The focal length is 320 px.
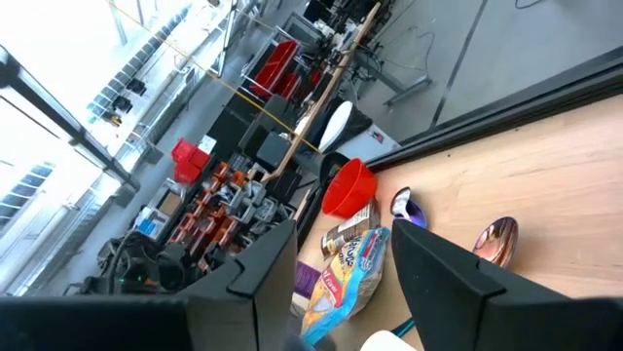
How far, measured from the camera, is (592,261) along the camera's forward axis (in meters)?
0.205

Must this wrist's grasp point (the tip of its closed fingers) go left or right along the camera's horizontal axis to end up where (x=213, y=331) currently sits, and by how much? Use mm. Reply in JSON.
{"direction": "left", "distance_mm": 23}

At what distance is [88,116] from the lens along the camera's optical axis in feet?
12.465

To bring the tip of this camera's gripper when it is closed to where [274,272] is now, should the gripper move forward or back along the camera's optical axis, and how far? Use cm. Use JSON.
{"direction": "back", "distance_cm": 3.7}

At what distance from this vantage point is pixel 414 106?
9.452ft

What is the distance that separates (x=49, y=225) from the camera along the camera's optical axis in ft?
12.297

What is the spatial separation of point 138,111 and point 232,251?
296.2 centimetres

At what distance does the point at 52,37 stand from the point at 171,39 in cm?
162.1

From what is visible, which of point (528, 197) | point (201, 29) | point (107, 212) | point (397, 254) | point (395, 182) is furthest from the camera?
point (201, 29)

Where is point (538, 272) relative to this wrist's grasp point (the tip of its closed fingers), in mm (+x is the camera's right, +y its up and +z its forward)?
(158, -52, 123)

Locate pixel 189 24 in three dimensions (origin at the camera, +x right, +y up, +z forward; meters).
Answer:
(-1.788, 2.205, 4.516)

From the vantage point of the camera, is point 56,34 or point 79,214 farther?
point 79,214

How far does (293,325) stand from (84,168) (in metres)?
4.469

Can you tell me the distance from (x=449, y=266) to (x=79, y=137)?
11.214 feet

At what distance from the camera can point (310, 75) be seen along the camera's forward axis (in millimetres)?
2908

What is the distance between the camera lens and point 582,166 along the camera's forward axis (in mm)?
247

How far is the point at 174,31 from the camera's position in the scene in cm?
437.8

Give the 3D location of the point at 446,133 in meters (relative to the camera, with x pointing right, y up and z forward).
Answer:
(0.179, 0.060, 0.420)

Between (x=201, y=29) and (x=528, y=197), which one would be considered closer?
(x=528, y=197)

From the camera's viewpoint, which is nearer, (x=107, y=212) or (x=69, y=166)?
(x=69, y=166)

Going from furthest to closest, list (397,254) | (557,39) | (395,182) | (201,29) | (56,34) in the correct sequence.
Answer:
(201,29), (56,34), (557,39), (395,182), (397,254)

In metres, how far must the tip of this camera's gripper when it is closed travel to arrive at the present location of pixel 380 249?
0.314

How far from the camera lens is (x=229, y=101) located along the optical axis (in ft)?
16.332

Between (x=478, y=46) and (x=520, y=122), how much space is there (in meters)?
2.566

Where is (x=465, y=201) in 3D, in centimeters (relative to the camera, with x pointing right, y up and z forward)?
(16.6, -2.6, 34.0)

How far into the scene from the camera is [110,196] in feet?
13.569

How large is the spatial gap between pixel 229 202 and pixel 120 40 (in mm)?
2990
